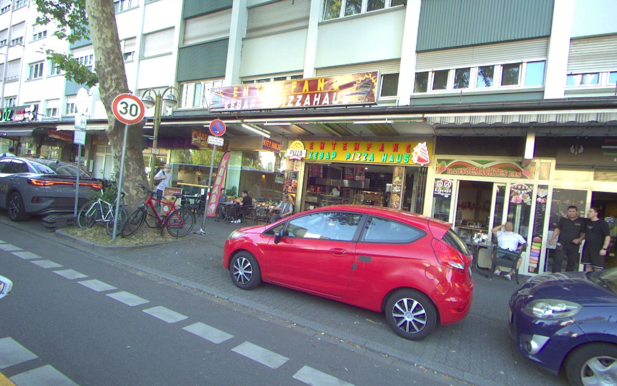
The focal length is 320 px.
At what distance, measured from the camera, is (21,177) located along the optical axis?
7907 mm

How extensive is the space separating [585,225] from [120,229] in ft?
34.3

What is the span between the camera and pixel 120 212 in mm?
7070

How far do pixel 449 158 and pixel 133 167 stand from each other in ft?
26.5

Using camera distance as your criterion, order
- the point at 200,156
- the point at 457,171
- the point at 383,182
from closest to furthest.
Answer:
the point at 457,171 → the point at 383,182 → the point at 200,156

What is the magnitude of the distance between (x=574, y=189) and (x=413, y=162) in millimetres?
3985

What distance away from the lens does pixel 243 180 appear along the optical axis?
44.1ft

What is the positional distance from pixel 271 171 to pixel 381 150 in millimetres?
4490

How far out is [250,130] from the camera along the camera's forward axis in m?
11.7

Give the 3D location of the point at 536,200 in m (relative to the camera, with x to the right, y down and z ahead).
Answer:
(5.65, -0.03, 7.91)

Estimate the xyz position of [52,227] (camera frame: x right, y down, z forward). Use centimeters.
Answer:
(-592, 56, 730)

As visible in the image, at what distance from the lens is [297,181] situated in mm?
11462

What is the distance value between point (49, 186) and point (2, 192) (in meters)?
1.63

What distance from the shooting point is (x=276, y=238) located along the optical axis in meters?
4.70

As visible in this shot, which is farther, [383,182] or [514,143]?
[383,182]

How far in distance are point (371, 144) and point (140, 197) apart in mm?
6639

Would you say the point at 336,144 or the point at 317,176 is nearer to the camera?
the point at 336,144

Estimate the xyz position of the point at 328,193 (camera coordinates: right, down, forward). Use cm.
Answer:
(102, -41, 1723)

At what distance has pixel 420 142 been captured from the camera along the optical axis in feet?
30.5

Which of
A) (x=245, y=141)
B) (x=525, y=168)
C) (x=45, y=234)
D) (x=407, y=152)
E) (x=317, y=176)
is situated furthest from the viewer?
(x=317, y=176)

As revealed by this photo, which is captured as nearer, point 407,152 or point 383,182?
point 407,152

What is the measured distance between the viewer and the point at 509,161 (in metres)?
8.22

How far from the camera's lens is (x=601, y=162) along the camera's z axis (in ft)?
23.9
